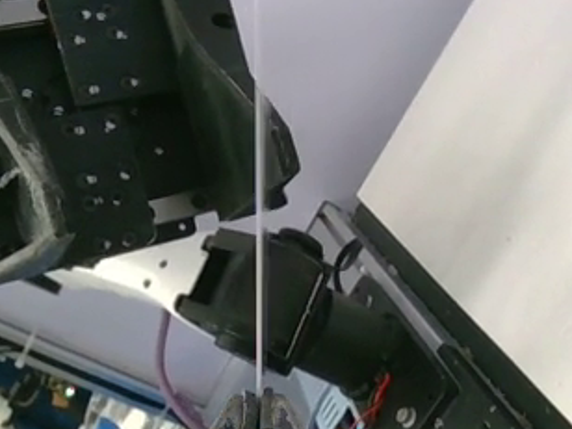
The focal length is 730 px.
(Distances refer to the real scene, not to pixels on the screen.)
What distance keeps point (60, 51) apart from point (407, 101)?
1.954 feet

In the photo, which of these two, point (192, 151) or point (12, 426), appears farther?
point (12, 426)

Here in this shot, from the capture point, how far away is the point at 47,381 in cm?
124.7

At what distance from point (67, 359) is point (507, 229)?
0.524 m

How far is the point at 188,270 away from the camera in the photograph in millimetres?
494

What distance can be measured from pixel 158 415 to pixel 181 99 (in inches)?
25.06

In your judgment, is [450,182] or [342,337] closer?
[342,337]

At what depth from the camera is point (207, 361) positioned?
83.9 centimetres

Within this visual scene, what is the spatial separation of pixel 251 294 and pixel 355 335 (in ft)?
0.281

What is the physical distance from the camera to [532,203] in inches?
18.32

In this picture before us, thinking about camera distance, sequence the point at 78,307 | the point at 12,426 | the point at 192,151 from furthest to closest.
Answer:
the point at 12,426 > the point at 78,307 > the point at 192,151

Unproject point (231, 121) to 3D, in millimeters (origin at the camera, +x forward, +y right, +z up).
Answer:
(223, -16, 27)

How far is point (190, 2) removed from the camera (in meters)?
0.247

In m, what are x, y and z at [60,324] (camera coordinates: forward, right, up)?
(0.791, -0.249, -0.121)

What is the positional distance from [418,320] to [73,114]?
33.0 centimetres

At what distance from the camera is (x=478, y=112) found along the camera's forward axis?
1.939 feet

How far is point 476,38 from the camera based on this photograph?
0.664 meters

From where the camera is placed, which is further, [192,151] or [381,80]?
[381,80]

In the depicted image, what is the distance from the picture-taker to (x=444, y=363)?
1.511 ft

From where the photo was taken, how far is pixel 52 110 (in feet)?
0.798

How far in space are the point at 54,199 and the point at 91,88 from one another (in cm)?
8.5

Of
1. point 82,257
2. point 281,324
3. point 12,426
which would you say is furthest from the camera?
point 12,426

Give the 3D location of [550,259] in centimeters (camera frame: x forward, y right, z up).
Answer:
(42.1, 15.3, -2.6)
